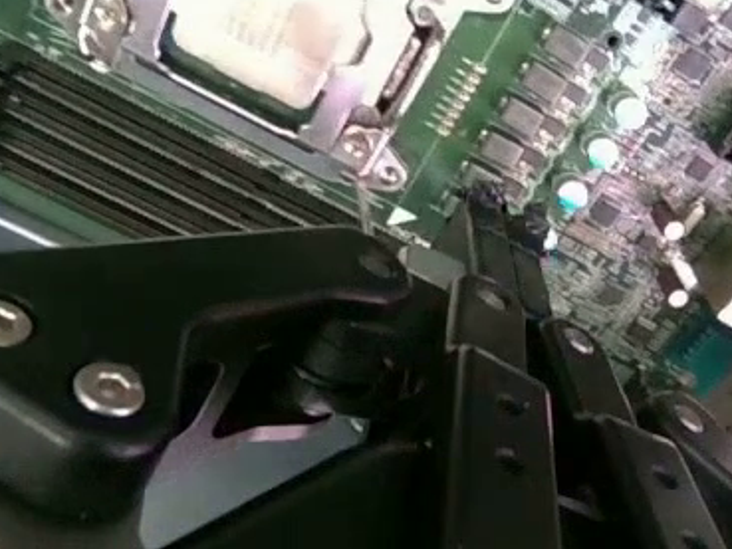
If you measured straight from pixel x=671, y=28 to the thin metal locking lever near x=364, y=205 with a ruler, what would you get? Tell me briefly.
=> Straight line: 0.093 meters.
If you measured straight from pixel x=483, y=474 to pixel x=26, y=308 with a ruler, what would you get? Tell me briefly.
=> Straight line: 0.047 meters.
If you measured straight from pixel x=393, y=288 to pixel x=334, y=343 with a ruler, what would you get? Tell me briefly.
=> Straight line: 0.012 meters.
